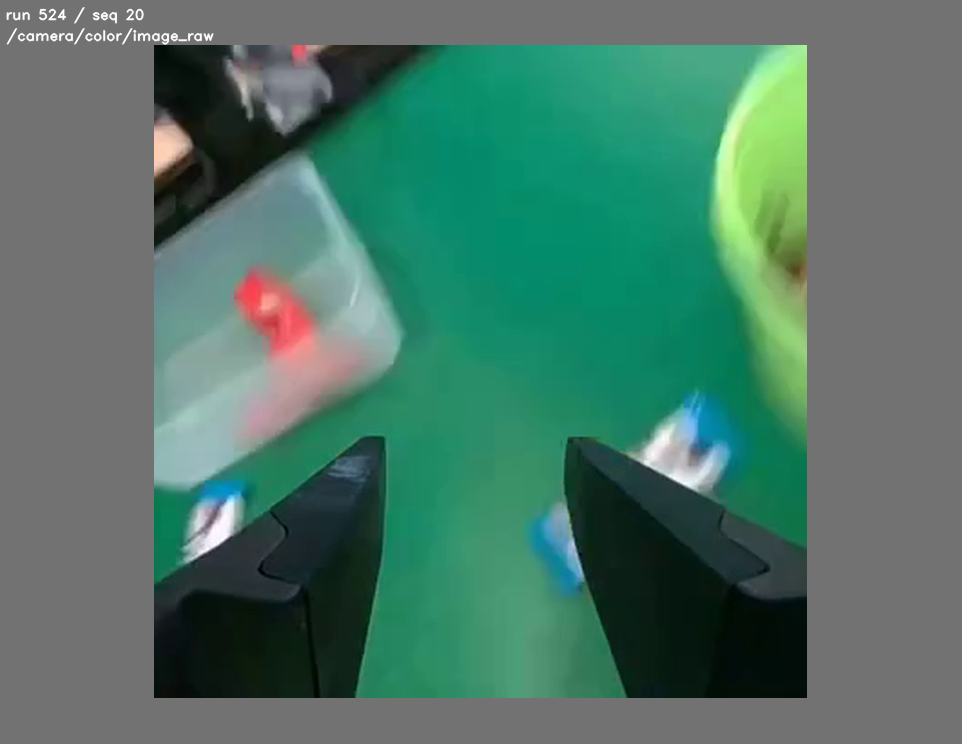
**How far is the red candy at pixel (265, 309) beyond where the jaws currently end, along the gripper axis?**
0.25m

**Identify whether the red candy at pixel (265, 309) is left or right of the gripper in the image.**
left

